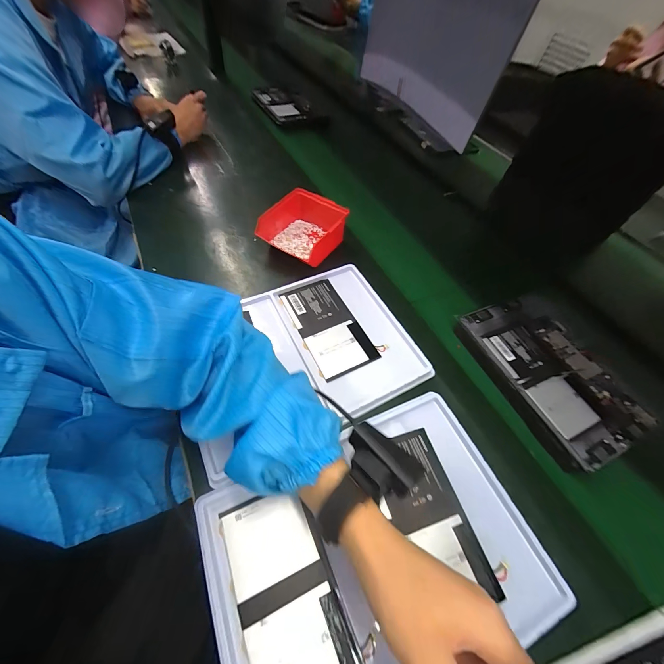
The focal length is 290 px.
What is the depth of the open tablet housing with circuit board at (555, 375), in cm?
44.5
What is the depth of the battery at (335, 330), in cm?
46.2
